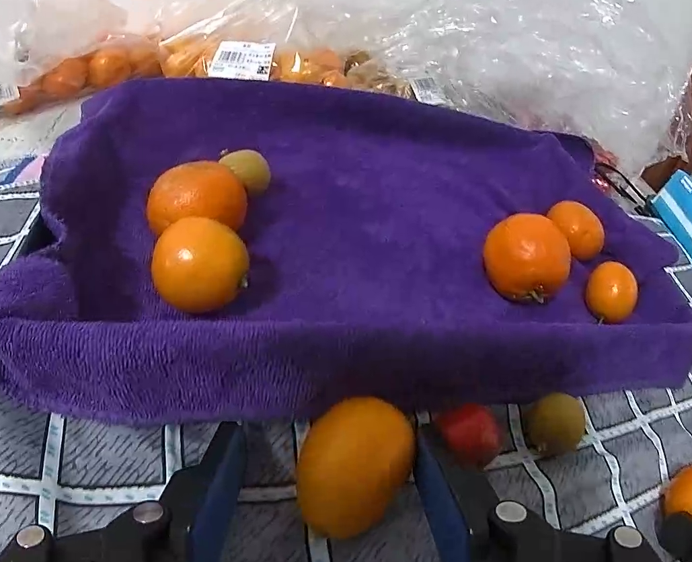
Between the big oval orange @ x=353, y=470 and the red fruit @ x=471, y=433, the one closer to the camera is the big oval orange.
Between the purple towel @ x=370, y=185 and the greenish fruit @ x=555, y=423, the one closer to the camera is the greenish fruit.
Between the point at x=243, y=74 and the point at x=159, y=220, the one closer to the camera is the point at x=159, y=220.
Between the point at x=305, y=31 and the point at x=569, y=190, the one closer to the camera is the point at x=569, y=190.
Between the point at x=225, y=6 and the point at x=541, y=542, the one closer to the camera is the point at x=541, y=542.
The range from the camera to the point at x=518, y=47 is 11.7 inches.
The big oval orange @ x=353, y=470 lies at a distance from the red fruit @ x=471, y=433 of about 1.8 inches.
